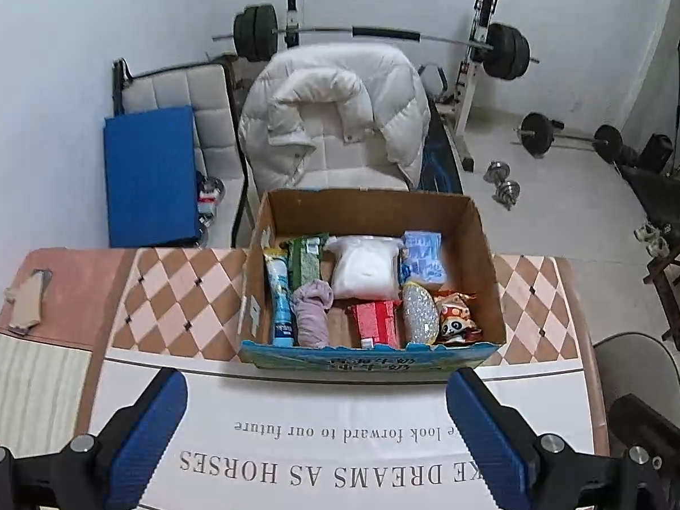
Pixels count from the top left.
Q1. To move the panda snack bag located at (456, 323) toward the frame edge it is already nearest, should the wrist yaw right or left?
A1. Left

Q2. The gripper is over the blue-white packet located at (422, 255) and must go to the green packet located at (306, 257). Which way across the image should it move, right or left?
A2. Left

